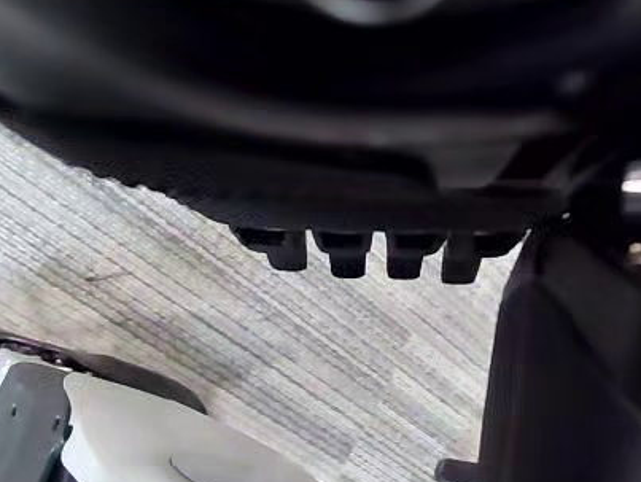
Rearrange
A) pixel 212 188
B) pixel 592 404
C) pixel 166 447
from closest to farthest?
pixel 592 404, pixel 212 188, pixel 166 447

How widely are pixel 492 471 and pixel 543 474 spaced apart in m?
0.010

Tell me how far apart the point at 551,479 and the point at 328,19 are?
0.050m

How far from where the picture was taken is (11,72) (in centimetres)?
5.3

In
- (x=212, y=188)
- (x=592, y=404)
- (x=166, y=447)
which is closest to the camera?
(x=592, y=404)

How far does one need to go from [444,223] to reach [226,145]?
0.092 ft

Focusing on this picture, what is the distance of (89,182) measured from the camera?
0.434m

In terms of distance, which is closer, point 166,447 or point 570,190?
point 570,190

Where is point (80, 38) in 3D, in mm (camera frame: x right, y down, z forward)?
(-21, -17, 48)

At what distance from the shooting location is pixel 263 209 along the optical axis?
0.069 meters

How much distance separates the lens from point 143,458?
0.512 ft

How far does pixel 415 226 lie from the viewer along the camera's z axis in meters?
0.065

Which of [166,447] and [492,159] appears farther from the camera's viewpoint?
[166,447]

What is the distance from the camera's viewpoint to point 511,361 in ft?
0.188

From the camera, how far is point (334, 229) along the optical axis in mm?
74

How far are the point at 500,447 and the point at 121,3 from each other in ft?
0.199

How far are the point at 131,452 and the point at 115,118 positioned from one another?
0.469 feet

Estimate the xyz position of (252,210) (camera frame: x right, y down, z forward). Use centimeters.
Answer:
(-0.9, -0.4, 7.0)

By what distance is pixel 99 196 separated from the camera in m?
0.434

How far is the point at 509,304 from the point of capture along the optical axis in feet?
0.199

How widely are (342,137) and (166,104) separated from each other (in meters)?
0.017

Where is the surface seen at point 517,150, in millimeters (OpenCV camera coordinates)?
(20, -9, 48)

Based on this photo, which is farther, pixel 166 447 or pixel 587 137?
pixel 166 447
